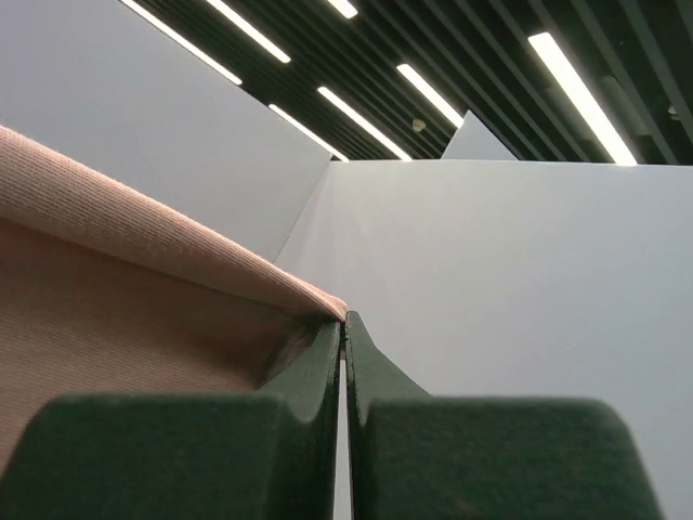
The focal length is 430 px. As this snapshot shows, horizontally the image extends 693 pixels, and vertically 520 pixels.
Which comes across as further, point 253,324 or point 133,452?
point 253,324

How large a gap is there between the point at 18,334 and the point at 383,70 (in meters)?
2.982

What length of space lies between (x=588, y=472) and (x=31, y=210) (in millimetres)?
107

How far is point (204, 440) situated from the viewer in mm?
32

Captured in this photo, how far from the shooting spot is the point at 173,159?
730 millimetres

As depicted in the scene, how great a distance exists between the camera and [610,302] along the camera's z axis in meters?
0.307

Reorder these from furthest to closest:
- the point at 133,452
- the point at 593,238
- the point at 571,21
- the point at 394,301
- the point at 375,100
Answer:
the point at 375,100 > the point at 571,21 > the point at 394,301 > the point at 593,238 > the point at 133,452

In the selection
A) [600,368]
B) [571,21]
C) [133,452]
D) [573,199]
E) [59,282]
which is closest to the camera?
[133,452]

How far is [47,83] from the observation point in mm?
651

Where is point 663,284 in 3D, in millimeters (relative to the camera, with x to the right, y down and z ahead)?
(216, 13, 287)

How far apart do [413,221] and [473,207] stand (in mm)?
92

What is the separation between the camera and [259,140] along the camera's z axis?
782 mm

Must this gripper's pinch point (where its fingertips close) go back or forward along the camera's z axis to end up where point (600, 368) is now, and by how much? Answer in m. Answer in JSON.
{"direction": "forward", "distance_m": 0.141}

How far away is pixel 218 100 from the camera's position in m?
0.749

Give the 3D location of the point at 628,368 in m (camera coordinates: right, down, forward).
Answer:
(0.185, 0.068, 0.277)

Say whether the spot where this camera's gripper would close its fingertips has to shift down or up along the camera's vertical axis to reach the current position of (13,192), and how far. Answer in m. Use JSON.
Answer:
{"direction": "up", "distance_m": 0.034}

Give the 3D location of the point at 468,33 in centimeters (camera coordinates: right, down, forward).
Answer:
(65.8, -125.5, 228.6)

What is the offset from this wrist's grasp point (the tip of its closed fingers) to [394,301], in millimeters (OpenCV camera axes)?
(56, 23, 337)

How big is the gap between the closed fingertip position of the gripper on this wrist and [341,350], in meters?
0.035

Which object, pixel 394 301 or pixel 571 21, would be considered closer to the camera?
pixel 394 301

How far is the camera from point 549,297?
34.5cm

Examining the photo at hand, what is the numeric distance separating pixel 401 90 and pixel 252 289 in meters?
3.027

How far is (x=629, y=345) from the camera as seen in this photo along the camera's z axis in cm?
28.4

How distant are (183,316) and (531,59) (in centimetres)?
266.3

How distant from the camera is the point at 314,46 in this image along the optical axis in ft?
9.520

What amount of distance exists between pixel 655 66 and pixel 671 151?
0.591 meters

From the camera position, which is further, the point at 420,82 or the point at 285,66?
the point at 285,66
